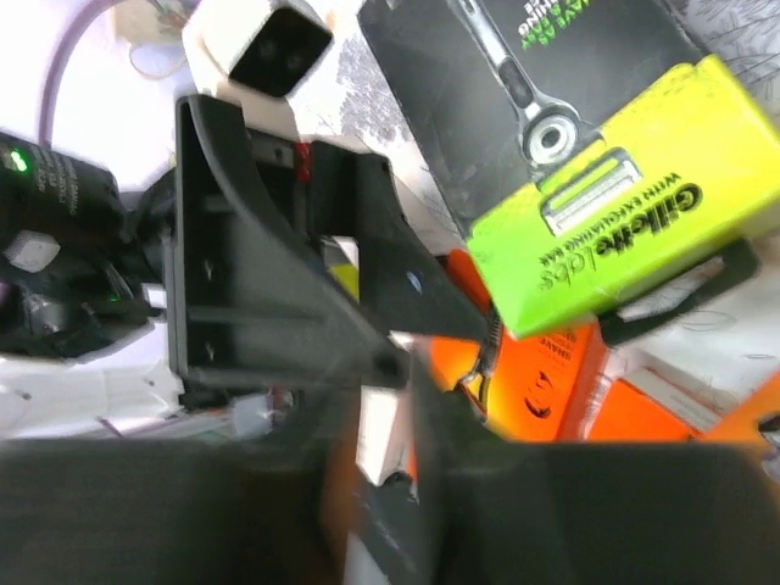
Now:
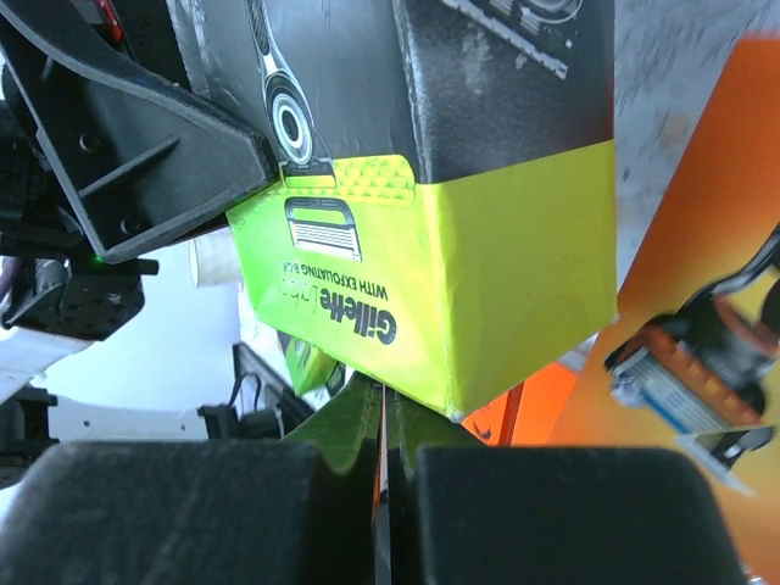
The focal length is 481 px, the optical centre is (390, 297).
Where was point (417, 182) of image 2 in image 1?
moved
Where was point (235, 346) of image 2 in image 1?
hidden
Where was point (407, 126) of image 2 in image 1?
moved
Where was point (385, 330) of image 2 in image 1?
moved
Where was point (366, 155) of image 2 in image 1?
moved
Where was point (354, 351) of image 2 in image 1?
moved
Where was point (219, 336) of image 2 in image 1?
hidden
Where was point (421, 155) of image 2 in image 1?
moved
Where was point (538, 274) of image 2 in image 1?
out of view
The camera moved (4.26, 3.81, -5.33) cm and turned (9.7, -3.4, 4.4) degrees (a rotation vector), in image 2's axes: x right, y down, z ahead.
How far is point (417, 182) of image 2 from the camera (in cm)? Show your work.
Match in image 1: it moved, so can't triangulate
Estimated depth ~ 7.7 cm
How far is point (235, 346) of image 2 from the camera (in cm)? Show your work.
Match in image 1: hidden, so can't triangulate
Estimated depth ~ 96.7 cm
